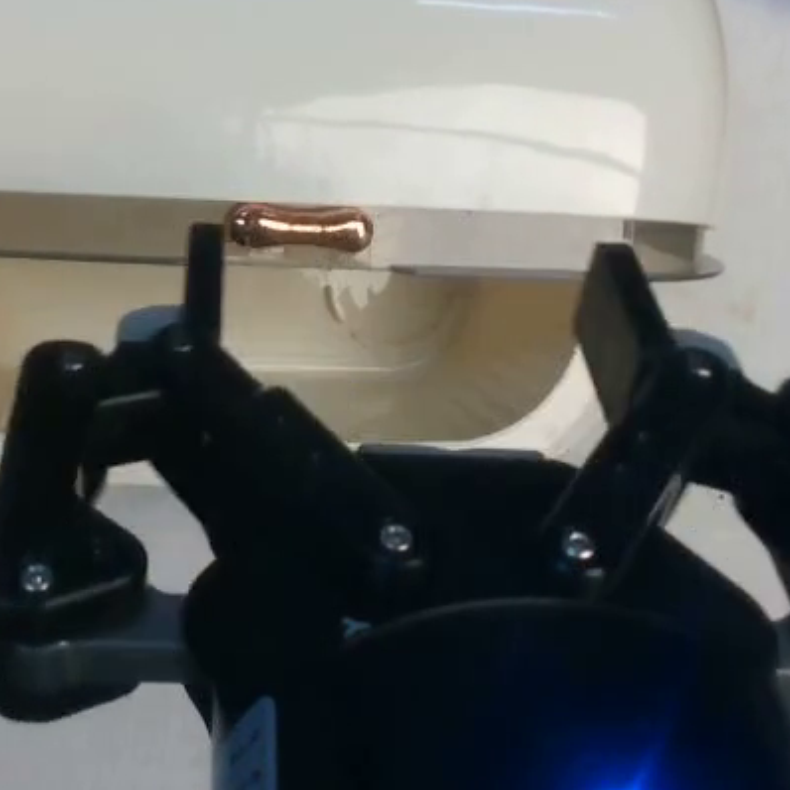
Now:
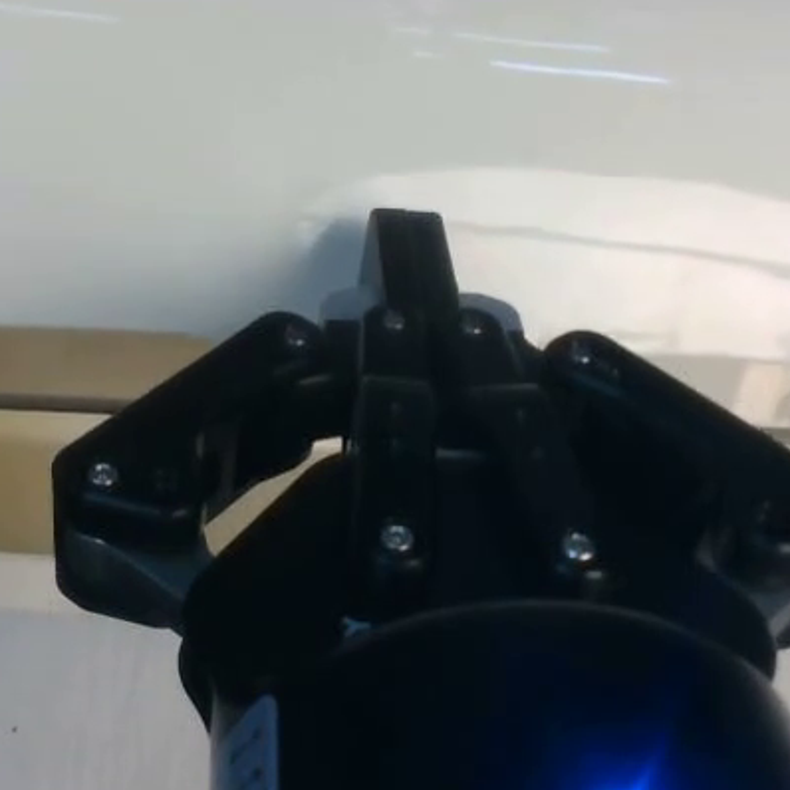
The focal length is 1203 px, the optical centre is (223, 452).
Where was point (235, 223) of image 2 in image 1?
[147, 117]
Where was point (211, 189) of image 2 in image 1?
[127, 90]
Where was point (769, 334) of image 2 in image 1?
[568, 204]
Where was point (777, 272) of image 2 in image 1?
[570, 154]
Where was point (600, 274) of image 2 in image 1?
[433, 157]
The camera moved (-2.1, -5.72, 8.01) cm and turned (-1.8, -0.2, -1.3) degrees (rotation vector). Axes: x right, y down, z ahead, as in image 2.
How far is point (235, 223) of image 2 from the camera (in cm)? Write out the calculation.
In image 1: (147, 117)
Lens distortion: small
With the camera's turn undone = (147, 117) rotated by (1.8, 0.2, 1.3) degrees = (159, 74)
Shift in y = 74 - 223 = -149 px
Pixels from centre = 74 - 452 = -378 px
Depth = (focal length * move down - pixels from centre * move ahead) / shift = (1203 * (-5.72) - (-378) * 8.01) / (-149) = (-6881.16 - (-3027.78)) / (-149) = -3853.38 / (-149) = 25.9 cm
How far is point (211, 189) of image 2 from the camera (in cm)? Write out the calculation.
In image 1: (127, 90)
Lens distortion: small
With the camera's turn undone = (127, 90) rotated by (1.8, 0.2, 1.3) degrees = (139, 46)
Shift in y = 46 - 189 = -143 px
Pixels from centre = 46 - 452 = -406 px
Depth = (focal length * move down - pixels from centre * move ahead) / shift = (1203 * (-5.72) - (-406) * 8.01) / (-143) = (-6881.16 - (-3252.06)) / (-143) = -3629.1 / (-143) = 25.4 cm
